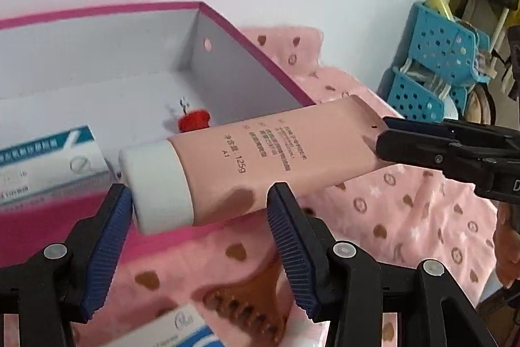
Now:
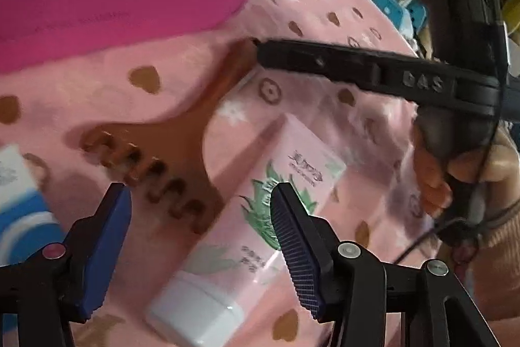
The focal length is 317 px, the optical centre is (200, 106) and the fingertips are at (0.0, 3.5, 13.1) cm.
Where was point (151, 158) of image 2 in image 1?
[245, 304]
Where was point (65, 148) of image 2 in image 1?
[193, 301]
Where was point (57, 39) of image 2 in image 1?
[175, 231]
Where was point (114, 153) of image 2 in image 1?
[223, 304]
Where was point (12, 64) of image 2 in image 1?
[150, 252]
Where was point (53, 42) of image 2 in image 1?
[172, 234]
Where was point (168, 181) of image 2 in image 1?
[256, 316]
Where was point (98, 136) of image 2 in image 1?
[213, 296]
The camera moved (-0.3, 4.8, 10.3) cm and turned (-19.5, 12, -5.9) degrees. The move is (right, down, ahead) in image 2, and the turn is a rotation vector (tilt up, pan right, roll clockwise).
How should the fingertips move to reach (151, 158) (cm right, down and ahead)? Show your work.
Match in image 1: (245, 304)
Lens distortion: too large to triangulate
Estimated depth ≈ 13.9 cm
Right of the camera = (x - centre x) · depth / focal length = (151 - 200) · 13.9 / 317 = -2.1 cm
Down from the camera = (y - centre y) · depth / focal length = (158 - 106) · 13.9 / 317 = 2.3 cm
Offset = (right, down, depth) - fingertips = (-2.1, 2.3, 13.9) - (0.0, 3.5, 13.1) = (-2.1, -1.2, 0.8) cm
Between the fingers? maybe
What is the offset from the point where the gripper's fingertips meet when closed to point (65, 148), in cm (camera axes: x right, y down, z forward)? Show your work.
Match in image 1: (193, 301)
Lens distortion: too large to triangulate
Estimated depth ≈ 13.6 cm
Right of the camera ≈ -6.2 cm
Down from the camera ≈ 1.9 cm
Offset = (right, down, depth) - fingertips = (-6.2, 1.9, 13.6) - (0.0, 3.5, 13.1) = (-6.2, -1.6, 0.5) cm
Between the fingers? no
